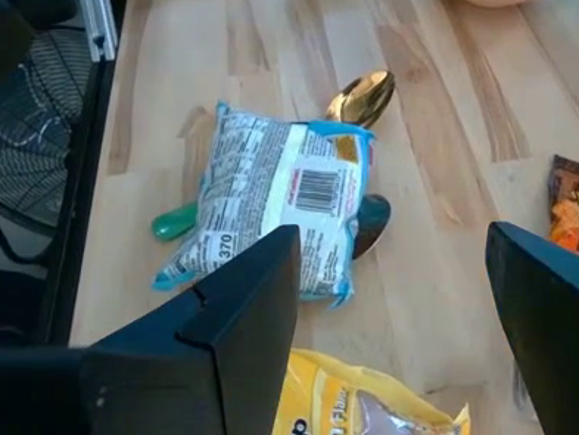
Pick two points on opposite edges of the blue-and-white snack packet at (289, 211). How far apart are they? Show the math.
Real size ≈ 9.5 cm
Opposite edges: (198, 198), (360, 222)
Apparent size = √((360 - 198)² + (222 - 198)²) = 164 px
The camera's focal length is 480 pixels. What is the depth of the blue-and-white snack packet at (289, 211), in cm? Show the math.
Depth = focal length × real size / apparent size = 480 × 9.5 / 164 = 27.8 cm
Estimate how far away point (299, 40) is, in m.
0.430
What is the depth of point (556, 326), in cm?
7.7
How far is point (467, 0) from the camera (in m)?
0.441
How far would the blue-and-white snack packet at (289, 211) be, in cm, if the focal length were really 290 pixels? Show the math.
Depth = focal length × real size / apparent size = 290 × 9.5 / 164 = 16.8 cm
